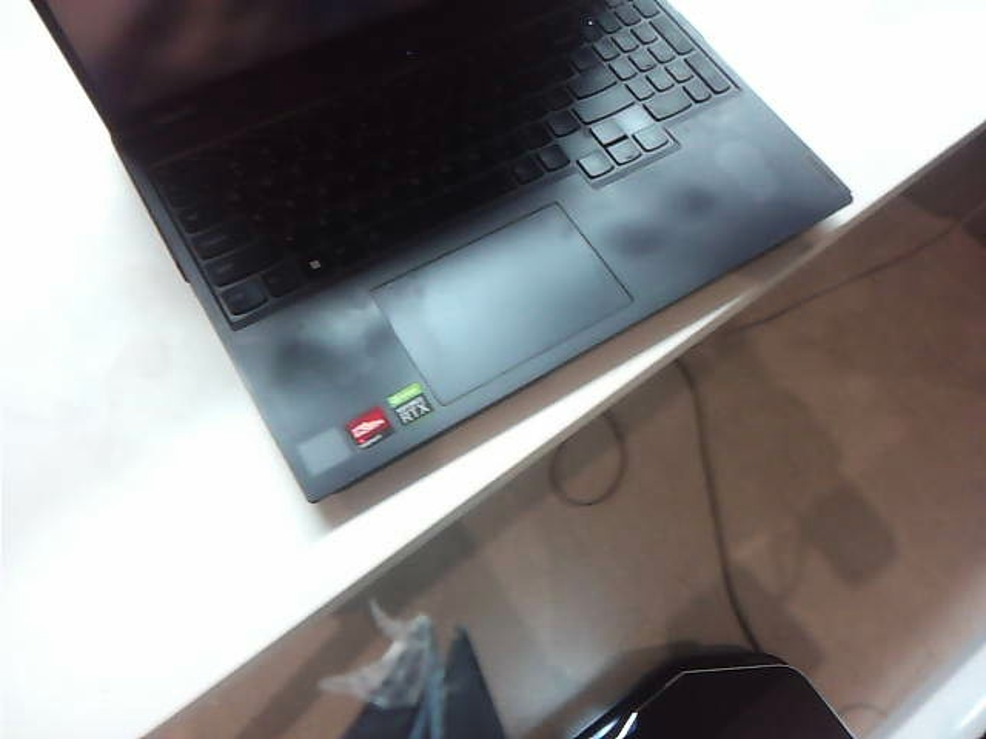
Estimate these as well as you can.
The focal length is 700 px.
In the left-right direction, how far is the touchpad from the fingers? Answer in a sentence.
It comes to 0.4 cm to the right.

The distance from the gripper fingertips to the keypad is what? Answer in a sentence.
That's about 43.0 cm.

Would the touchpad remain out ahead of the end effector after it moves 20 cm forward? Write 1 for yes and 0 for no.
1

